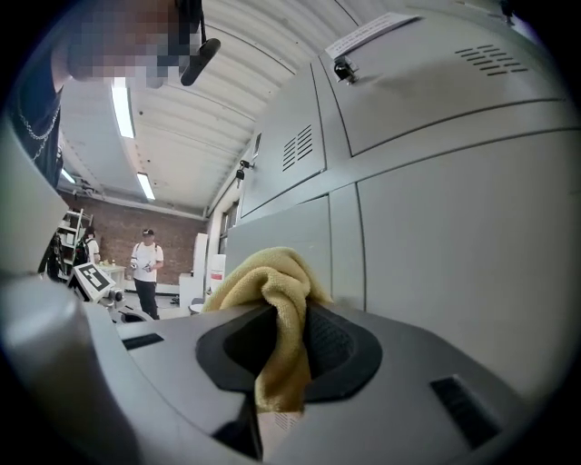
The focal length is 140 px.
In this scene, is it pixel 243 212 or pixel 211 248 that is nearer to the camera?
pixel 243 212

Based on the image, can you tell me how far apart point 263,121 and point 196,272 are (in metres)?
3.90

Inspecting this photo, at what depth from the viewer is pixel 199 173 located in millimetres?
2415

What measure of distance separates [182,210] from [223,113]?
145.36 inches

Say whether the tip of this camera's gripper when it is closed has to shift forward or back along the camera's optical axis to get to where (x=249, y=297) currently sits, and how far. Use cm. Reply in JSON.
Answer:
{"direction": "back", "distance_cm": 1.8}

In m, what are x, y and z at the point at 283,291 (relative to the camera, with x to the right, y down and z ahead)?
(-0.006, 0.042, 0.092)

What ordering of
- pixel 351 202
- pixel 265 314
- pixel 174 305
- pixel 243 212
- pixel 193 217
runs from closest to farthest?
pixel 265 314 → pixel 351 202 → pixel 243 212 → pixel 174 305 → pixel 193 217

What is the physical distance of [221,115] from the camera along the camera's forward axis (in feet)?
4.22

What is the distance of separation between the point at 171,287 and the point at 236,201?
3.61 m

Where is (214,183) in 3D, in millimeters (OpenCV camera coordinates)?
(-1799, -1106, 2864)

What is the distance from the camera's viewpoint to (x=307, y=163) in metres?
0.17

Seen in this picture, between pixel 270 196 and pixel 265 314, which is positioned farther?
pixel 270 196

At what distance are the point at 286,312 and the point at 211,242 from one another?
13.333ft

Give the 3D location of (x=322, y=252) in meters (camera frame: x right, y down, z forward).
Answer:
(0.030, 0.021, 0.131)

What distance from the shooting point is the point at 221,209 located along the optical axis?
3572mm

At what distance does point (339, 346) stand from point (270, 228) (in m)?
0.18

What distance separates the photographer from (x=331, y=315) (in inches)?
3.00

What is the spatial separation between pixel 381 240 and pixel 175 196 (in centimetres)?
475.3

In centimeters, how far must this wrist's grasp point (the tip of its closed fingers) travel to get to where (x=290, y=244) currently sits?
7.2

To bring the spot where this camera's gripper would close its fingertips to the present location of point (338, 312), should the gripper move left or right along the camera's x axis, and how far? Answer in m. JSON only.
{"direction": "right", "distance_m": 0.037}

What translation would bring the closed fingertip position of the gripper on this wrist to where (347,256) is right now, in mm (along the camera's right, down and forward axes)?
(55, -31, 5)

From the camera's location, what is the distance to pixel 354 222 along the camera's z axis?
112mm

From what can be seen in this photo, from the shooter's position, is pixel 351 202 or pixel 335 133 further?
pixel 335 133

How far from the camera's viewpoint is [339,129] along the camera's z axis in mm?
139

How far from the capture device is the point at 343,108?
0.14m

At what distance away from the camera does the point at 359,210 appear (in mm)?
110

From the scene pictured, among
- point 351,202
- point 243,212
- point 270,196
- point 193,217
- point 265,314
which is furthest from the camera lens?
point 193,217
